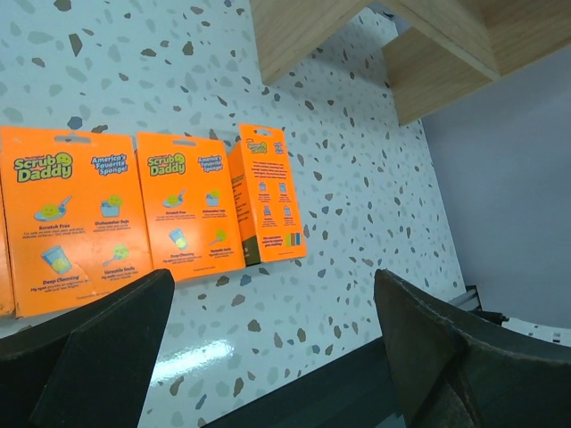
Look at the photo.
does the gripper need to shift left to line up with the orange pack near (x=78, y=241)
Write 1 for yes and 0 for no.

1

How far does the hand need to go straight ahead to be even with the orange pack near (x=78, y=241) (centimetres)?

9.5 centimeters

